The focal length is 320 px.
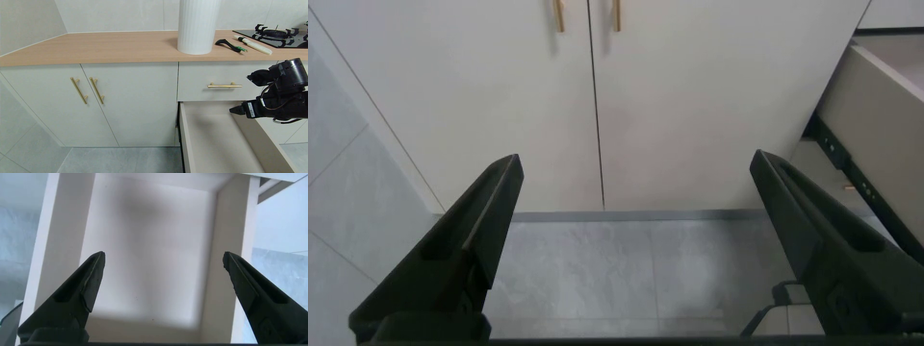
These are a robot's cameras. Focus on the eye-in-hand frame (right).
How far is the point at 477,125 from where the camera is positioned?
581 millimetres

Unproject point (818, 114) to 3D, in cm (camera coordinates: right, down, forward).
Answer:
(38.3, -11.7, 59.3)

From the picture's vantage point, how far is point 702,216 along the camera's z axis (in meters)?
0.872

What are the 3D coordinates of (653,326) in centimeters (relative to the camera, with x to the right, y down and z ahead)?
(8.3, 32.7, 67.7)

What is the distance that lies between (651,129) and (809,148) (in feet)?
1.072

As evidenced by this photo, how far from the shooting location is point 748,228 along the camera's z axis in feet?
2.804

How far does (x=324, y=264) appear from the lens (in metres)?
0.500

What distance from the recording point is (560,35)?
18.55 inches

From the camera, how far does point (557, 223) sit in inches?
34.44

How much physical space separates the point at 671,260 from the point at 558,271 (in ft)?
0.920

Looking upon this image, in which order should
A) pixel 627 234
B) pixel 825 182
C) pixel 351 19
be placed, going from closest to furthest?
pixel 351 19 < pixel 825 182 < pixel 627 234

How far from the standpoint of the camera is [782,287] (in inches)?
20.96

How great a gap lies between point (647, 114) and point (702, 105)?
3.88 inches

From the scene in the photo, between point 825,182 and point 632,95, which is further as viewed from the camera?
point 825,182

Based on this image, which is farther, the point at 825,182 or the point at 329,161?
the point at 825,182

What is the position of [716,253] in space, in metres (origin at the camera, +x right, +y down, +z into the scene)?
(0.257, 0.197, 0.803)

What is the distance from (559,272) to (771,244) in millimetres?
546

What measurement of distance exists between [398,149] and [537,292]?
0.424 meters

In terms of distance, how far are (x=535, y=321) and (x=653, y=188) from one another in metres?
0.393

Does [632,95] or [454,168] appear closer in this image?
[632,95]

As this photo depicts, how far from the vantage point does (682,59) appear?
1.650 feet

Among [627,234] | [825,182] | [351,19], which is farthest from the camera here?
[627,234]

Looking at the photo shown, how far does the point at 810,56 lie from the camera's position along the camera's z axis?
19.83 inches
